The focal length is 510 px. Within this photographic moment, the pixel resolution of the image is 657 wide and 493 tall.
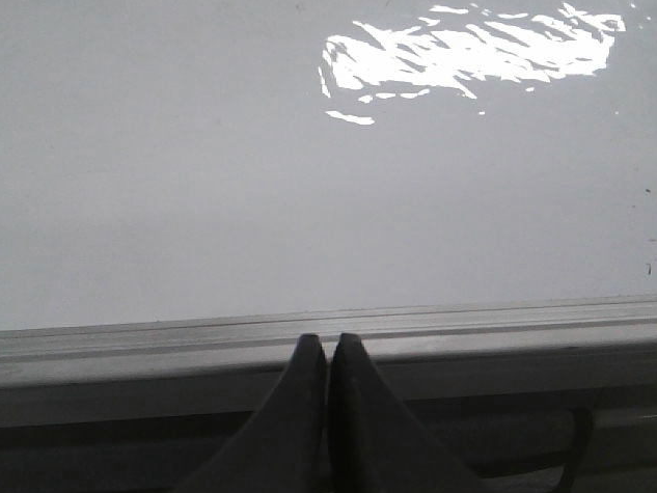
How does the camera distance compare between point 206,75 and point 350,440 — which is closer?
point 350,440

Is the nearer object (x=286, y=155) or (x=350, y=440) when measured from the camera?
(x=350, y=440)

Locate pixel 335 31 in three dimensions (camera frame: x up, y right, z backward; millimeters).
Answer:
(86, 3, -203)

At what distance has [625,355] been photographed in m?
0.183

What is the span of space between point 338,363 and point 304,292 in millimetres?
93

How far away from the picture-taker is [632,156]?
0.662 ft

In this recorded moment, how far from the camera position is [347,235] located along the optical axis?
193 mm

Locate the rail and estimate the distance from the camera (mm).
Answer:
(463,321), 190 mm

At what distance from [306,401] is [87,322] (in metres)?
0.129

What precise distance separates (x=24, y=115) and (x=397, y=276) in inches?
6.03

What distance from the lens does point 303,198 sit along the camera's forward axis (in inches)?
7.65

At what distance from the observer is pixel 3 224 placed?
18.9 cm

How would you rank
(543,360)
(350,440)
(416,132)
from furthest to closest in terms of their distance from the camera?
(416,132) → (543,360) → (350,440)

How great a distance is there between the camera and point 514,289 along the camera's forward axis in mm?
194

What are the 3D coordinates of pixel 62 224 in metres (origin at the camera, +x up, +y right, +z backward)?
(0.008, -0.098, -0.190)

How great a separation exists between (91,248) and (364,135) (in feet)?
0.362

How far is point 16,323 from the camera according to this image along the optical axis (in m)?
0.184

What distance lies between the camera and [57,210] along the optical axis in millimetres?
190
